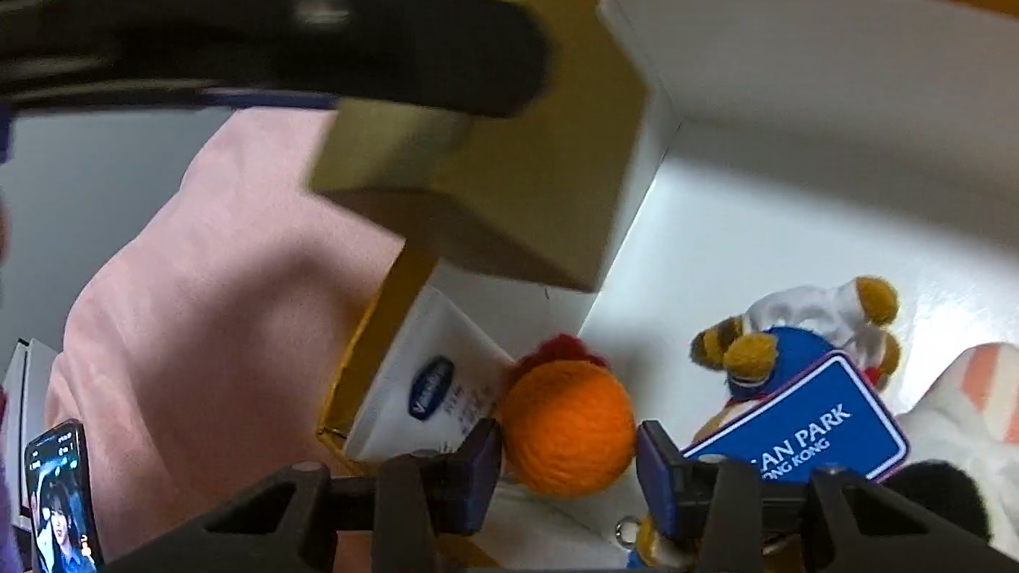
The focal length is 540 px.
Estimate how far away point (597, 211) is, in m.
0.115
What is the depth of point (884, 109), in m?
0.188
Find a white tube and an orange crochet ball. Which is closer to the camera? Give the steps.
White tube: at (434, 388), depth ~ 16.2 cm
Orange crochet ball: at (568, 431), depth ~ 13.4 cm
Compare the depths: 13.4 < 16.2
Answer: orange crochet ball
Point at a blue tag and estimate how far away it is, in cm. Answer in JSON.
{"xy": [803, 431], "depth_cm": 13.1}
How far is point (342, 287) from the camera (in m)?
0.191
